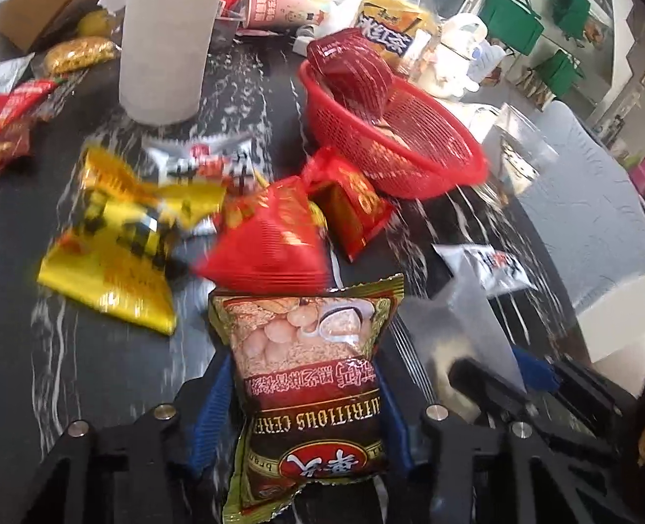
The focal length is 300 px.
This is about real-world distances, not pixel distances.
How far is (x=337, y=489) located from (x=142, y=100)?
0.271m

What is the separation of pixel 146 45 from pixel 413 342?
0.249 m

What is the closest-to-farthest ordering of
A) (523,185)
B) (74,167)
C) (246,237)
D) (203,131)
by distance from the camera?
(246,237) < (74,167) < (203,131) < (523,185)

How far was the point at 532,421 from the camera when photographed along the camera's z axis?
8.9cm

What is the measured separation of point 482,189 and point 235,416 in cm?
33.6

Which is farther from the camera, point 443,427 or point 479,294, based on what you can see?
point 479,294

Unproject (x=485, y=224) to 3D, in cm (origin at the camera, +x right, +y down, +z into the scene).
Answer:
(17.4, -4.1, 28.8)

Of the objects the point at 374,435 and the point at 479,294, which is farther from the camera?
the point at 479,294

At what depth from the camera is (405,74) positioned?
0.940 feet

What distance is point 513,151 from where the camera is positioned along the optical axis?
10.45 inches

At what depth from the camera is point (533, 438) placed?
0.057 m

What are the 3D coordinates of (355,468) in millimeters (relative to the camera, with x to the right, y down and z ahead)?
(12, 66, 81)

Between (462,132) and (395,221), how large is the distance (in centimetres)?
14.1

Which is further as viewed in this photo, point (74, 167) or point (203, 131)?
point (203, 131)

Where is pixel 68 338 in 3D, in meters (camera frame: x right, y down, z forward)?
(-0.111, 0.033, 0.096)

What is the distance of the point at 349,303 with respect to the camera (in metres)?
0.102

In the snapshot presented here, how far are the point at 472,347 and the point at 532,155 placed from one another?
0.806 ft

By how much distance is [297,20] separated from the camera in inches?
15.93

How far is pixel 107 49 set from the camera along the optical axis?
21.5cm

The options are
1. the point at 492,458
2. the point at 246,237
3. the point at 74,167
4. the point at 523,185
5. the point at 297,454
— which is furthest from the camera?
the point at 523,185

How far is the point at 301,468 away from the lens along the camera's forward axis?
80 mm

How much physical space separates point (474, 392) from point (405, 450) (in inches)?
3.13

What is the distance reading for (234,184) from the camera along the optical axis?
0.153 m
